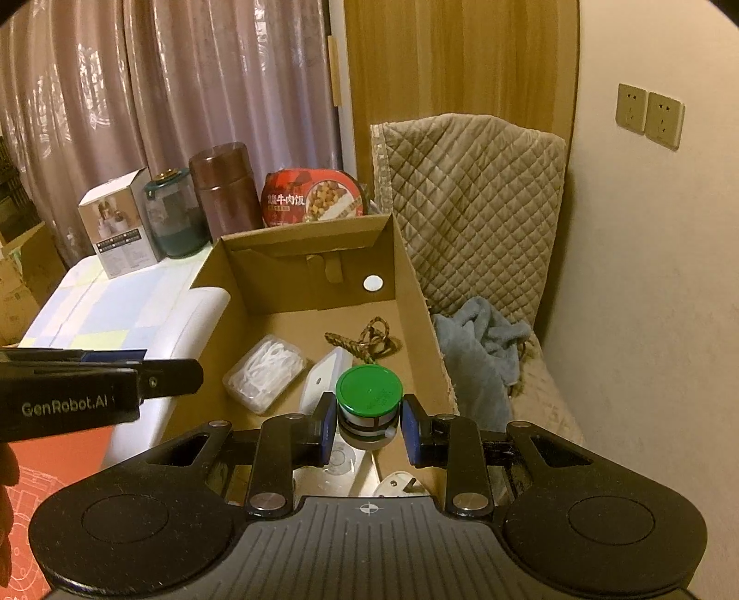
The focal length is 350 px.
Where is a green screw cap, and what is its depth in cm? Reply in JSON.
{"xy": [368, 390], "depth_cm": 13.7}
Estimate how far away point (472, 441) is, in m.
0.080
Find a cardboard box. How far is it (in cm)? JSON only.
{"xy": [114, 209], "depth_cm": 50.7}
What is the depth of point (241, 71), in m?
1.080
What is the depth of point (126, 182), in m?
0.510
